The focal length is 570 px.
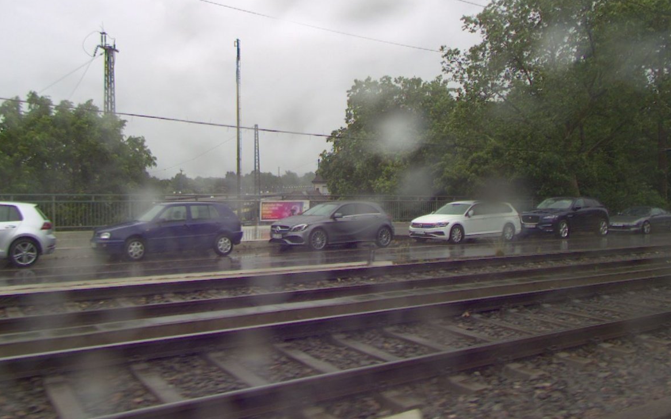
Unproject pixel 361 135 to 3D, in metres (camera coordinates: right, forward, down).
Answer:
(2.61, 60.98, -7.60)

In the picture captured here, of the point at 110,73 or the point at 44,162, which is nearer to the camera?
the point at 44,162

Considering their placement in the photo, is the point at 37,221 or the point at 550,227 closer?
the point at 37,221

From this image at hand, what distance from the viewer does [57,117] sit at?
73.3 feet

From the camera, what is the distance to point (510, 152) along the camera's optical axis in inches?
1523

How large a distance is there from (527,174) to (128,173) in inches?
979

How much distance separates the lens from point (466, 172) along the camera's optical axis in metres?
31.9

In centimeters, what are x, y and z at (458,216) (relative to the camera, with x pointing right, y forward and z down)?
(422, 2031, 21)

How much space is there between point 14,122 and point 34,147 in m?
1.45

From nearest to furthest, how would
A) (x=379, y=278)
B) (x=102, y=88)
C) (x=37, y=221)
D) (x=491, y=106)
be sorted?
(x=379, y=278), (x=37, y=221), (x=102, y=88), (x=491, y=106)

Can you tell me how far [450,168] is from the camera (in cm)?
3221

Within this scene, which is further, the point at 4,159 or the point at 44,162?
the point at 44,162

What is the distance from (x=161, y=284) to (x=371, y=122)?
5761 centimetres

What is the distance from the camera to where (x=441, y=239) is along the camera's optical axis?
19.9m

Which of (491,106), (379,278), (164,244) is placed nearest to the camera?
(379,278)

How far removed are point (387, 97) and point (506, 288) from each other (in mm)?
59925

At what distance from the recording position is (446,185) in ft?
107

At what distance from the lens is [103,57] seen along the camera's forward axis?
3478 centimetres

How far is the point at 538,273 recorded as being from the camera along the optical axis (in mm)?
8954

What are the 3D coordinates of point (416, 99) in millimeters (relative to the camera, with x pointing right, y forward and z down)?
(9769, 69959, -12893)

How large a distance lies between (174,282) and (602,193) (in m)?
34.9

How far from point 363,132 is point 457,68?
74.8ft

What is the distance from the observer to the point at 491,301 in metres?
7.23
